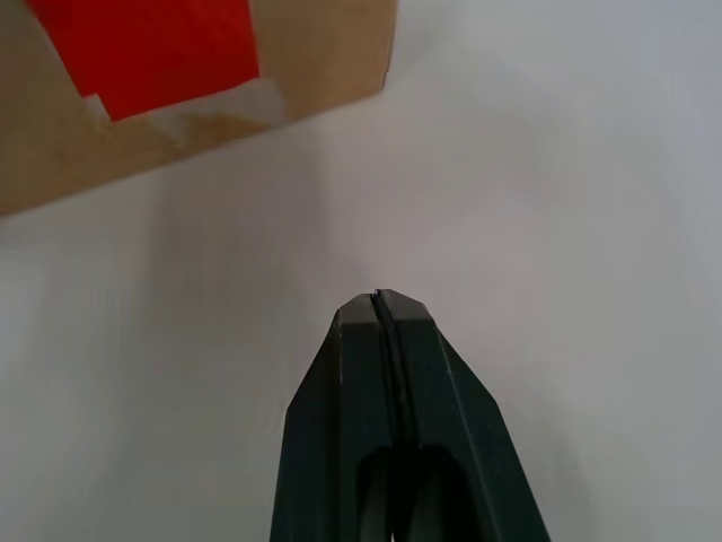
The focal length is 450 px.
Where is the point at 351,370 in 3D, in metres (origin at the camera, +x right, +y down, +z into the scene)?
(0.000, 0.015, 0.065)

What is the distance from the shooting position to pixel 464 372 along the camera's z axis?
6.9 cm

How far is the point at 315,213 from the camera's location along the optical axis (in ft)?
0.476

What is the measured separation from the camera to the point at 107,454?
10.4cm

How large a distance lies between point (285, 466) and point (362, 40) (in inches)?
5.32

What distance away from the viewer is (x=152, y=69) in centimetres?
12.1

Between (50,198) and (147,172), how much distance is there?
30mm

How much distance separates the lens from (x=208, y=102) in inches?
5.39

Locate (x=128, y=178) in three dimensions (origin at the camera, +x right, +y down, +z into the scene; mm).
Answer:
(-75, -30, 149)

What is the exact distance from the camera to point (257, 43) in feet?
0.422

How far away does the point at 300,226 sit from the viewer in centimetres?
14.2

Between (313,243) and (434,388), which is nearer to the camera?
(434,388)

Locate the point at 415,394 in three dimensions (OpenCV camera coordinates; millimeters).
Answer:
(9, 17, 62)

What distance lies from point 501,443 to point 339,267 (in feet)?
0.267

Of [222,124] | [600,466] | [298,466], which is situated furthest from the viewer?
[222,124]

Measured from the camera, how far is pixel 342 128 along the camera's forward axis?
0.547 feet

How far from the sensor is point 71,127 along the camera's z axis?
0.124 meters

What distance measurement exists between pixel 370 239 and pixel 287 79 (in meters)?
0.059

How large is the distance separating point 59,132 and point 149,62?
0.033 metres

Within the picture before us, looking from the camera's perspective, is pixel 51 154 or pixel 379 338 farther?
pixel 51 154

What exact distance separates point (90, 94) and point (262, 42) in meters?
0.049

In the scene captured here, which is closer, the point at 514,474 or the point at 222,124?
the point at 514,474

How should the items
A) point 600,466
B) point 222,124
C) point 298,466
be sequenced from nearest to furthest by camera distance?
point 298,466
point 600,466
point 222,124
